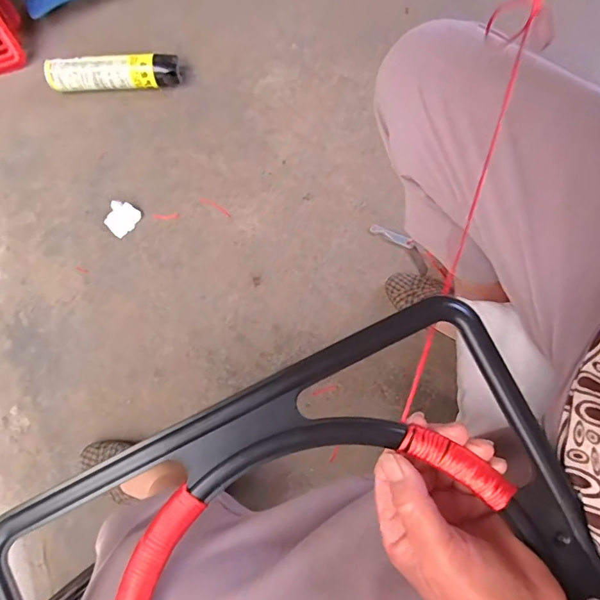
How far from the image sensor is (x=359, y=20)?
0.993m

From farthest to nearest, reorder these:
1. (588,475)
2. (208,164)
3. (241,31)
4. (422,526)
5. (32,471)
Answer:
(241,31) → (208,164) → (32,471) → (588,475) → (422,526)

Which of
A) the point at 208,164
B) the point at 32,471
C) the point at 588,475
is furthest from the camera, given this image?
the point at 208,164

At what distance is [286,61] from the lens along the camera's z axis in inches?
37.97

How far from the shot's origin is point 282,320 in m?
0.819

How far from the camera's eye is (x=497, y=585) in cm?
22.2

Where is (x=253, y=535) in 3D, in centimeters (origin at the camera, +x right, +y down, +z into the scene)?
(-3.1, 15.5, 29.1)

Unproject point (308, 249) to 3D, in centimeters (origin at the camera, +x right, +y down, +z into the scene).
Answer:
(1.7, -9.8, 84.7)

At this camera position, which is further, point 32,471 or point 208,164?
point 208,164

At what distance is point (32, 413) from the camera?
2.599 feet

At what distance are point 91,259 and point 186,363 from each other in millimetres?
281

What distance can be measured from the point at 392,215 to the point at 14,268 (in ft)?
2.449

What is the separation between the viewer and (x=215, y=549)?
27.9cm

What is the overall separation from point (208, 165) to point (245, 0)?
40.2cm

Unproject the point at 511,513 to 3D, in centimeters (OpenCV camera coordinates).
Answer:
(12.7, 12.9, 26.6)

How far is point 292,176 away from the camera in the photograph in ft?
2.906

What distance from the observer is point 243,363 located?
808mm

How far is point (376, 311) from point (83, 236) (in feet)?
1.934

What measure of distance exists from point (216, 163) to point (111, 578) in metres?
0.779

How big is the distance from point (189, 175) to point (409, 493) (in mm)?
807

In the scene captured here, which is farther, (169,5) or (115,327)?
(169,5)

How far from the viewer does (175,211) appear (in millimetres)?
886
